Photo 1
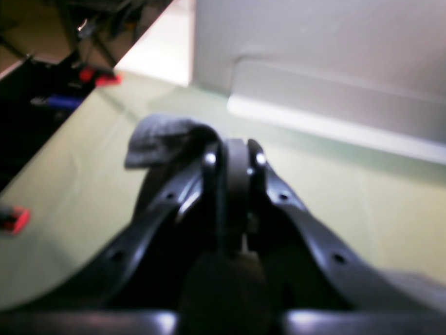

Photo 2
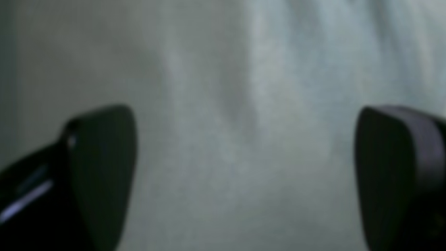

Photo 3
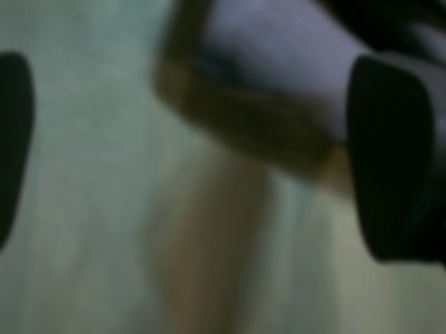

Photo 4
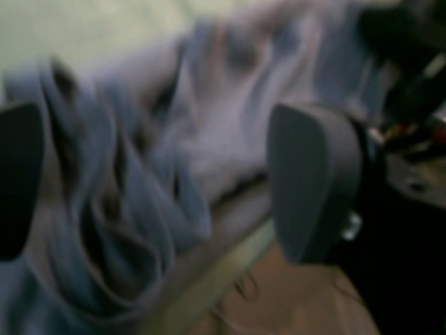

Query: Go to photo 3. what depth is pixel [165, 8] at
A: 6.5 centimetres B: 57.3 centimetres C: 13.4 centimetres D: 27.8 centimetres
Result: C
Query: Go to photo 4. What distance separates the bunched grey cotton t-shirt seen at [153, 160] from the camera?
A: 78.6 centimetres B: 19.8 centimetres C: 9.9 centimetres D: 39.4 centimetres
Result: B
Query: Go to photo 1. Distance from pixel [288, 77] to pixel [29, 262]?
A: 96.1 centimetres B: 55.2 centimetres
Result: B
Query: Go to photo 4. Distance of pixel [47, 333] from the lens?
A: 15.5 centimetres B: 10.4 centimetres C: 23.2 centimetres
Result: A
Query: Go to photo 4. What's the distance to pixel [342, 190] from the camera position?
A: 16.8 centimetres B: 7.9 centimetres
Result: B
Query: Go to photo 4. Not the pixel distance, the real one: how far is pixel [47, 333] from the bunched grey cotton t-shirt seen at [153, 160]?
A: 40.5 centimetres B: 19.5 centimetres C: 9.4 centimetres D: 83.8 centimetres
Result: C
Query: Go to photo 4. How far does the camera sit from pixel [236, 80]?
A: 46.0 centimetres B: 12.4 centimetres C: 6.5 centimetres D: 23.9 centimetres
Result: D
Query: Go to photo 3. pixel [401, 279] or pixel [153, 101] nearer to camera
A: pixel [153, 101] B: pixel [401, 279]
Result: A
